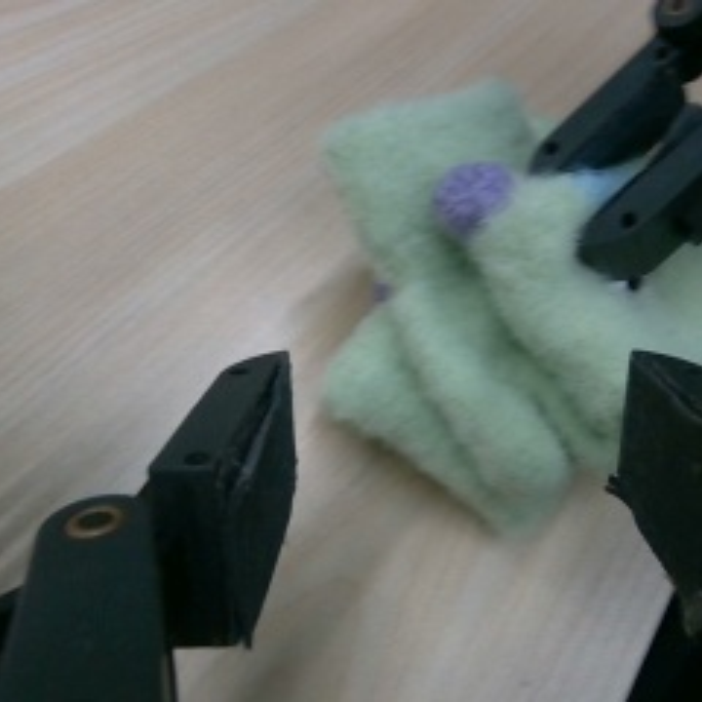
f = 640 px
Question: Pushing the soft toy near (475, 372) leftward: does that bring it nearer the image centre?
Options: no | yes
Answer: yes

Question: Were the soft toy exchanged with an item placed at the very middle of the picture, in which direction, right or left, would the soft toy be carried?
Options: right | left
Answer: left

